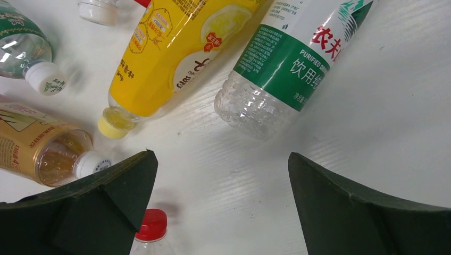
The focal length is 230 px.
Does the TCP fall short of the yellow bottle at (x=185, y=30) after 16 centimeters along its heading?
nope

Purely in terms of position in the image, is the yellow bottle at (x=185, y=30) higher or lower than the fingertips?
higher

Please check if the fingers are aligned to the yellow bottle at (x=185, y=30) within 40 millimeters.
nope

